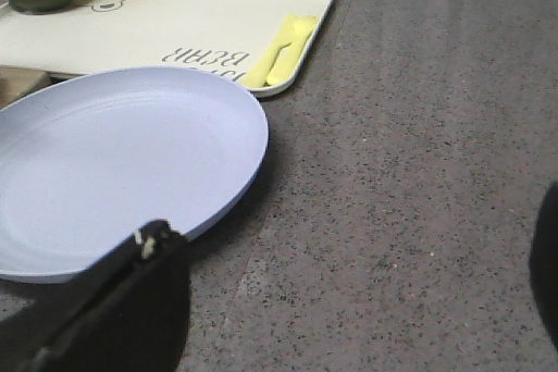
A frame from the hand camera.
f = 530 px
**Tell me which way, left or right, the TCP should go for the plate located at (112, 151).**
Left, judging by the image.

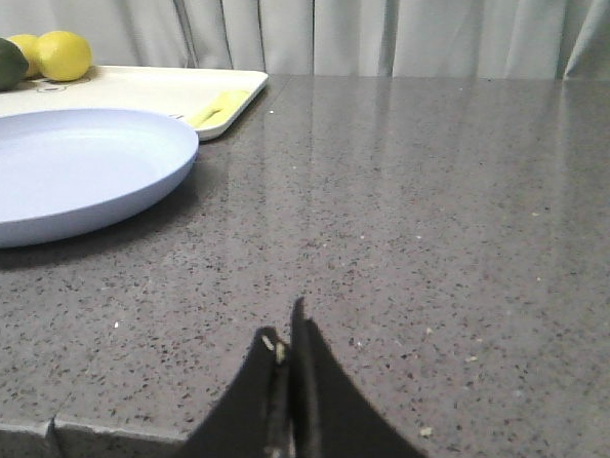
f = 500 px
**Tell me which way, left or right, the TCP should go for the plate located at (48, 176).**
Left, judging by the image.

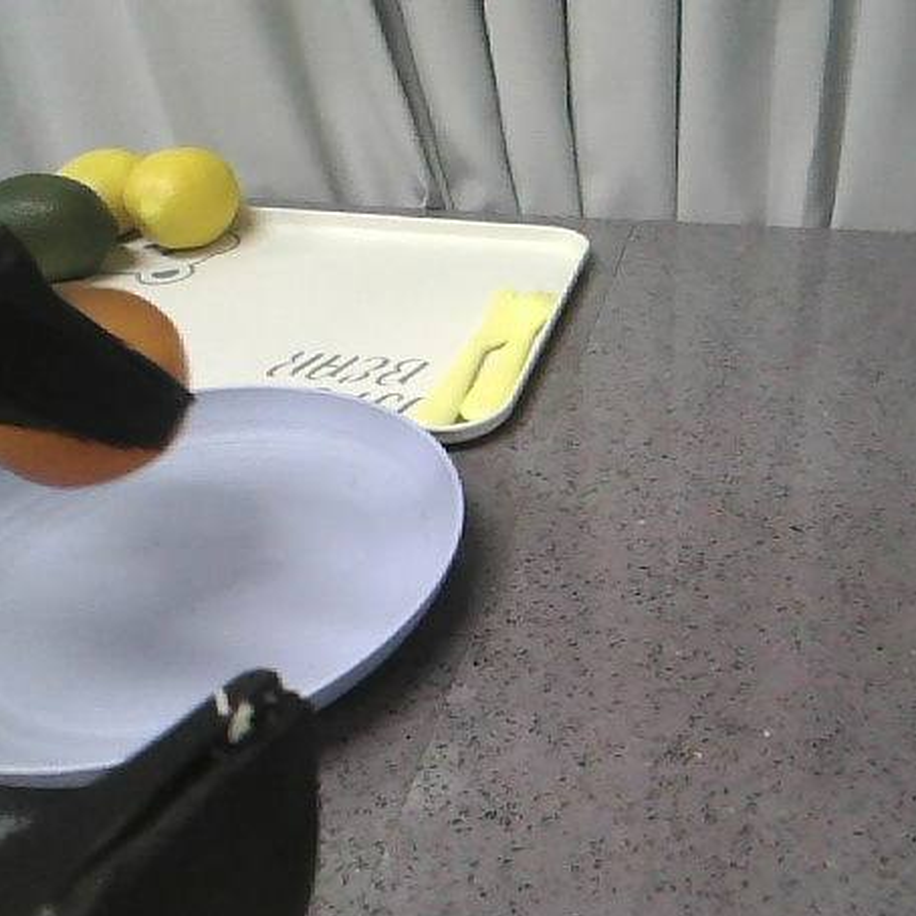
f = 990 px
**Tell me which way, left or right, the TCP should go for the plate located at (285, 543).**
Left, judging by the image.

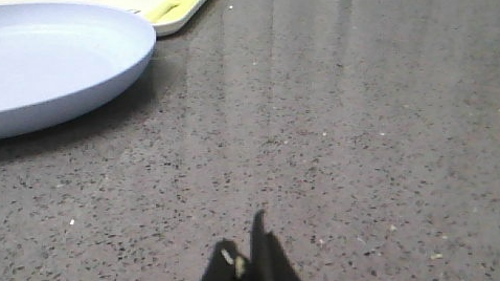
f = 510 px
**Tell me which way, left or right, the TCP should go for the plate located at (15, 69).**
Left, judging by the image.

